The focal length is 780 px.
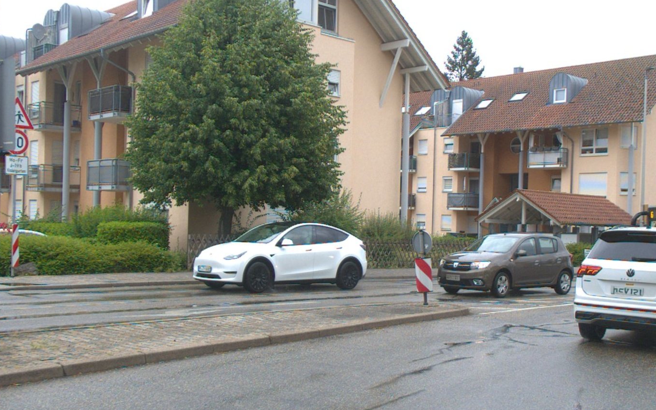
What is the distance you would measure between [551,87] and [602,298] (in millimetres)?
45886

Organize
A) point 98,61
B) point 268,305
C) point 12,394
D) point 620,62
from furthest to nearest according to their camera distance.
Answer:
point 620,62
point 98,61
point 268,305
point 12,394

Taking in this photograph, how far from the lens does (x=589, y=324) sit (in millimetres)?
10512

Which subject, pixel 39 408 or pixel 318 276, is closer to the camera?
pixel 39 408

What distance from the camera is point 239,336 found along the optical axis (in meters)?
9.72

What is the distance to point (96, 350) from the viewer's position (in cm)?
832

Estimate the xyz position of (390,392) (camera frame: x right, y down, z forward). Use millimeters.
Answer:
(577, 1649, 7131)

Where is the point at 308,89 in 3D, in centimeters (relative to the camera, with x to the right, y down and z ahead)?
(-62, -337, 2393)

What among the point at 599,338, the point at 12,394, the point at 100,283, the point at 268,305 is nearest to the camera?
the point at 12,394

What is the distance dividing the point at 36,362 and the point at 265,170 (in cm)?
1570

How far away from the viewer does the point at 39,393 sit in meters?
6.69

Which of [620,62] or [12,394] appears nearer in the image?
[12,394]

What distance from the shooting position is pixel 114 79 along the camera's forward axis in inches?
1363

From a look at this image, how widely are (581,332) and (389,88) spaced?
84.3 ft

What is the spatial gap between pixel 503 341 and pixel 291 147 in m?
13.2

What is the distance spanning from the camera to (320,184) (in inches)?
959

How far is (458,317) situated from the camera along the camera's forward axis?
1358cm

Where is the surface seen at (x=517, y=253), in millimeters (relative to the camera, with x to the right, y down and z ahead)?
(4584, 1116, 18750)

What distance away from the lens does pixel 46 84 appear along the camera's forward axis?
123ft

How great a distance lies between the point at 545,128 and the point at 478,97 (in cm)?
1002

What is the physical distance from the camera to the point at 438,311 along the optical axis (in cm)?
1340

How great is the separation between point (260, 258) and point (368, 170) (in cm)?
1795
